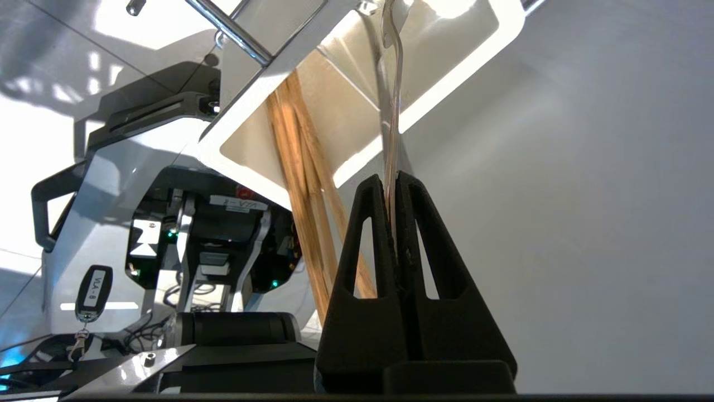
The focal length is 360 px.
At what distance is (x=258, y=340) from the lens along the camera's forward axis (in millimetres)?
495

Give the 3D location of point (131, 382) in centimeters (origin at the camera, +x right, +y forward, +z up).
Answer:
(-22.6, 36.6, -17.8)

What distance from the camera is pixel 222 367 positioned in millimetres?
408

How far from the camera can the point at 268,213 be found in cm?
74.2

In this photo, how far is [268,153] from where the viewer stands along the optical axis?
216mm

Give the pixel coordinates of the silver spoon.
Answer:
[391, 111]

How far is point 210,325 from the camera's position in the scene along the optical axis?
1.630 ft

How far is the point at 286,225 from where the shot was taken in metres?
0.813

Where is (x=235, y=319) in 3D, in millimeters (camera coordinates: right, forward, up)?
(-171, 516, -160)

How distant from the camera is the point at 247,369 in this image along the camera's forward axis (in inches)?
16.42

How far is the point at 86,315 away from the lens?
0.393m

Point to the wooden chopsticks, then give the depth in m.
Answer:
(293,167), 0.209 m
